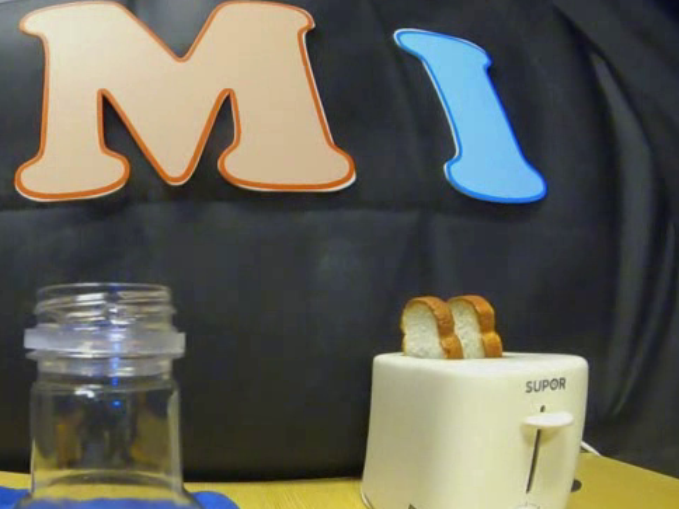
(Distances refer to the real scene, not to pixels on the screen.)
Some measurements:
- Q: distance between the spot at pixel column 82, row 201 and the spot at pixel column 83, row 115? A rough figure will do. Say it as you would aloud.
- twelve centimetres
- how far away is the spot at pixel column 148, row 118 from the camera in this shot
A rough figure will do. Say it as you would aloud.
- forty-four centimetres
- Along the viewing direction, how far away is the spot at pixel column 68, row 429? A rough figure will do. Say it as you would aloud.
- eight centimetres
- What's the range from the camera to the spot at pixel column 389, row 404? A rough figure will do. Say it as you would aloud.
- thirty-nine centimetres
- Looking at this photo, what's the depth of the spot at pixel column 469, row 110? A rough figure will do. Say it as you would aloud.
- fifty-eight centimetres
